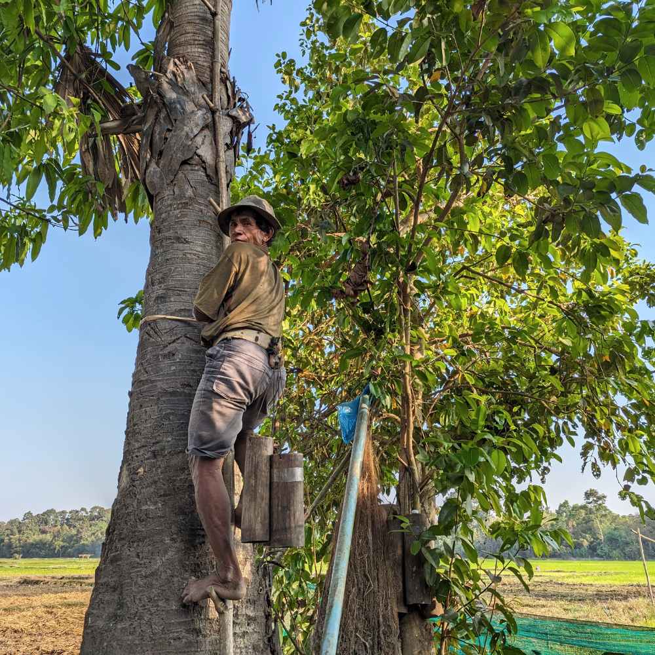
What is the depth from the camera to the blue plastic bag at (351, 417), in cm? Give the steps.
Opposite edges: (367, 384), (345, 444)
True size across the view: about 33.1 cm
Size in the image = sqrt((367 - 345)^2 + (444 - 384)^2) = 64 px
Focal length: about 580 px
Distance = focal length * true size / size in the image = 580 * 33.1 / 64 = 300.0 cm
